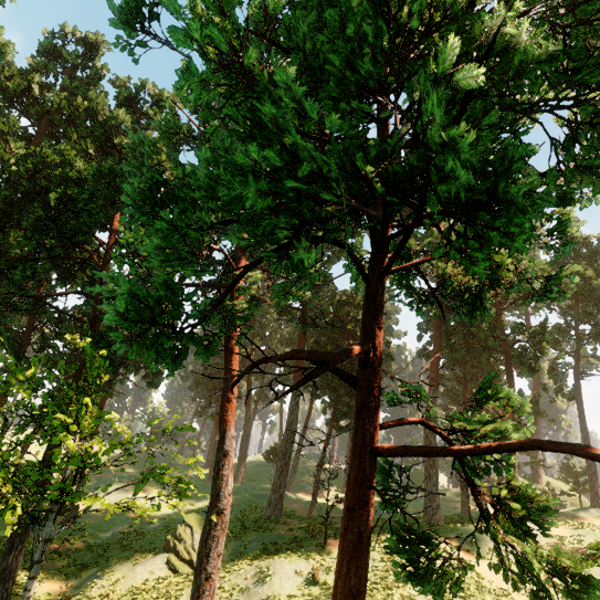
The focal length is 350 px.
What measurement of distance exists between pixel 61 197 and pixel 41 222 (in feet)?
18.3

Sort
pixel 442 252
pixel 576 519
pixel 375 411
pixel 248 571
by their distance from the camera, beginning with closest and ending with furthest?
pixel 442 252 < pixel 375 411 < pixel 248 571 < pixel 576 519

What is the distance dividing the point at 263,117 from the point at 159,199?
12.5 feet

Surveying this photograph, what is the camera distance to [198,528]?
2161cm

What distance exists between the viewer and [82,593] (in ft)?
56.1

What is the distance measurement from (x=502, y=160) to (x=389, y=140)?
1.56 m

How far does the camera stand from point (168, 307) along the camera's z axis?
133ft

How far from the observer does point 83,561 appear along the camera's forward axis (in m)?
23.8

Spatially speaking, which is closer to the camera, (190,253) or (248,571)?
(190,253)

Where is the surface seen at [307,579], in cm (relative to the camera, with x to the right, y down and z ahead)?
(38, 1418, 1710)

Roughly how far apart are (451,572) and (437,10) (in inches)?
274

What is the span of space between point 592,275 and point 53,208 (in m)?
47.8

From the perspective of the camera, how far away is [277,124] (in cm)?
242

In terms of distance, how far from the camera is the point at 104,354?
615 inches

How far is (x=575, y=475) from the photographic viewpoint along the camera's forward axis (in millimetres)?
49251

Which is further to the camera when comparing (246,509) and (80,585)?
(246,509)

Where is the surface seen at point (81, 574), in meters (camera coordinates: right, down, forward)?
(-14.28, 17.91, 21.94)

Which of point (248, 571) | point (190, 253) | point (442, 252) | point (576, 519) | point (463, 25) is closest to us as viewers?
point (463, 25)

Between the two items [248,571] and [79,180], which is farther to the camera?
[79,180]

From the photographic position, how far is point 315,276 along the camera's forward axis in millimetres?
3893

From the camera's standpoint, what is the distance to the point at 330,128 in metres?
2.25

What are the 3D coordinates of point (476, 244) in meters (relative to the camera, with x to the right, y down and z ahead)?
(1.84, -0.56, 3.75)

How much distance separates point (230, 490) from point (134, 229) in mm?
11861
